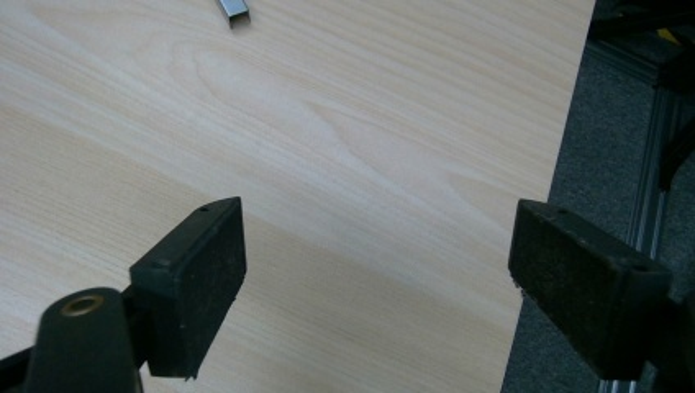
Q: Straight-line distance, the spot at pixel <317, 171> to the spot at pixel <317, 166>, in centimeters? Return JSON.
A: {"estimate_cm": 0.3}
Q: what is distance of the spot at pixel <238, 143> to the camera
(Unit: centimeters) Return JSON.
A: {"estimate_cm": 18.5}
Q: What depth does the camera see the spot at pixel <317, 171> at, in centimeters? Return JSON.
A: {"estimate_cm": 18.6}
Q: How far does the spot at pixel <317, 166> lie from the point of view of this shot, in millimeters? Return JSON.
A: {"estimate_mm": 187}
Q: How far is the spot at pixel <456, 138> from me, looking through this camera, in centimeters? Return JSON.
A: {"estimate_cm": 20.3}
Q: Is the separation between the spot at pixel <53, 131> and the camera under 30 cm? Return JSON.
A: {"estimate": true}
